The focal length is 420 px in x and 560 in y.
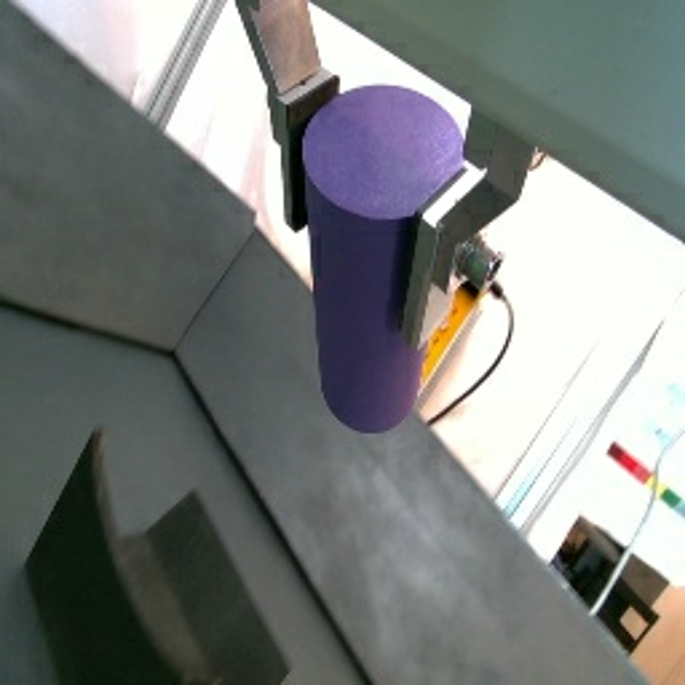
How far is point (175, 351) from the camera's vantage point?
52.3cm

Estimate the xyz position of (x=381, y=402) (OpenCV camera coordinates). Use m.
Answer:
(0.019, 0.017, 0.169)

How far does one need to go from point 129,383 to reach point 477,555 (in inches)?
14.95

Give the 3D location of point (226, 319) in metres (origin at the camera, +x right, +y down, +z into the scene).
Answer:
(-0.145, -0.026, 0.560)

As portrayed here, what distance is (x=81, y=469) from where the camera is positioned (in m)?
0.222

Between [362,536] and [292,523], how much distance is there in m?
0.071

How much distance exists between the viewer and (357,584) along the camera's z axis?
0.399 meters

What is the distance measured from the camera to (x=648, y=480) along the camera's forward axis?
50.2 cm

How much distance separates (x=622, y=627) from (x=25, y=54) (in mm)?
4652

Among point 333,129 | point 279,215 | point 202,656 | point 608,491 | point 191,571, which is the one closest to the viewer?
point 333,129

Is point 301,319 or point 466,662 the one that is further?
point 301,319

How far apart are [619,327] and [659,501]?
0.565ft

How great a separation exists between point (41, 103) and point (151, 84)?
0.643 m

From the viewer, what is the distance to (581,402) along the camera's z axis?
0.498m

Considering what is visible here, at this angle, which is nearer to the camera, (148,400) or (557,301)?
(148,400)

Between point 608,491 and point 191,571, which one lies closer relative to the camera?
point 191,571

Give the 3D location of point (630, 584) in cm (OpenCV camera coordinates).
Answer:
(260.6, 158.2, 365.6)

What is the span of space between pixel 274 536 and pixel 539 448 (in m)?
0.326

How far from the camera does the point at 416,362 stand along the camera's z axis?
164mm

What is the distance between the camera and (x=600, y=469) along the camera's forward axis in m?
0.494

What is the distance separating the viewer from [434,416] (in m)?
0.597

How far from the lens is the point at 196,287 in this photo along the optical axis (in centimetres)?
55.9

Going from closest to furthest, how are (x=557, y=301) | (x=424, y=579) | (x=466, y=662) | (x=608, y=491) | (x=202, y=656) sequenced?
(x=202, y=656), (x=466, y=662), (x=424, y=579), (x=608, y=491), (x=557, y=301)
